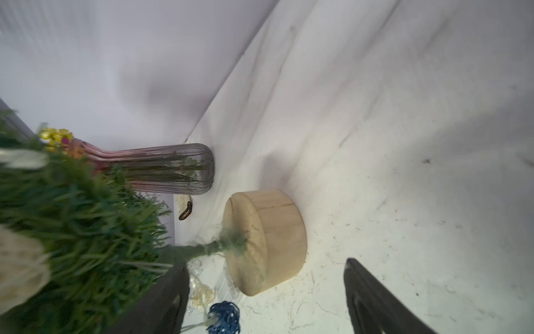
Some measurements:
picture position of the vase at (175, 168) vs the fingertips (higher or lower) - Higher.
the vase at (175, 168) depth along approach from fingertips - 24.2 centimetres.
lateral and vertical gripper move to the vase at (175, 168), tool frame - Left by 16.7 centimetres; down by 7.6 centimetres.
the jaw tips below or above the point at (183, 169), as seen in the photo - Below.
